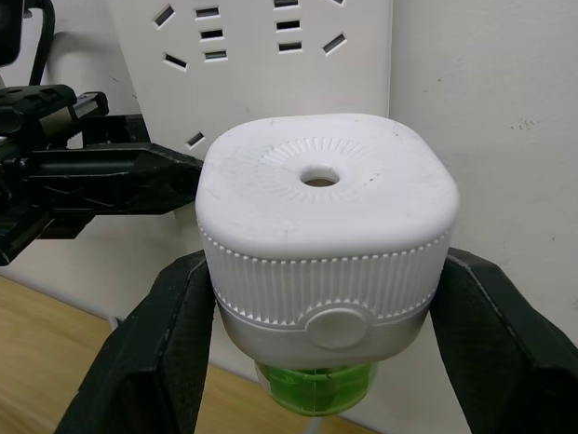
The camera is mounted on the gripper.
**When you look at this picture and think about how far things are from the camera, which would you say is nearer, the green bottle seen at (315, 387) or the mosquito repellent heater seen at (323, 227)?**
mosquito repellent heater

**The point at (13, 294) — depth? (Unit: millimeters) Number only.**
407

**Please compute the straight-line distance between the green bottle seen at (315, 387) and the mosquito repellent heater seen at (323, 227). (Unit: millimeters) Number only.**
55

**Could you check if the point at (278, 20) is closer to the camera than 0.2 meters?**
yes

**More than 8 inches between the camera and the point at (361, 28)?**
no

